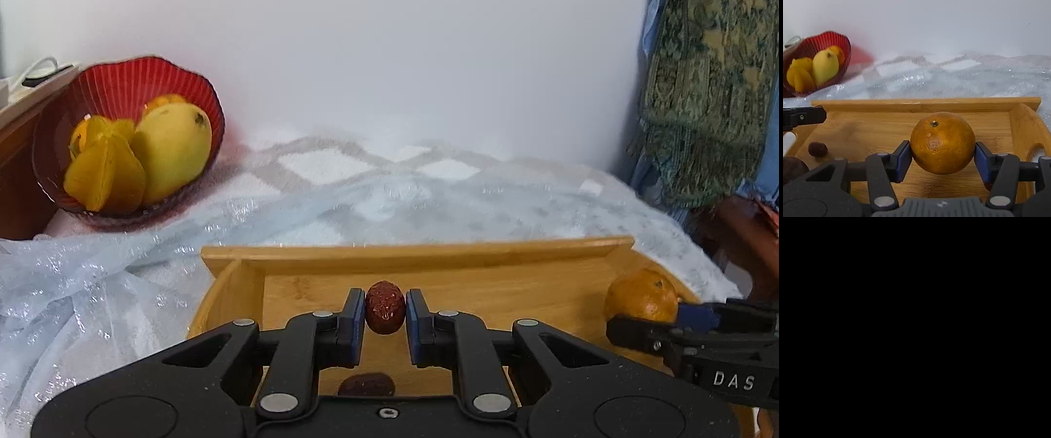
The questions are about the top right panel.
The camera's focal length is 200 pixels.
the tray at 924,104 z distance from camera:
27 cm
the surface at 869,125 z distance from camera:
28 cm
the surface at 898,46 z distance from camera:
57 cm
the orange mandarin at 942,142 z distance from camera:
12 cm
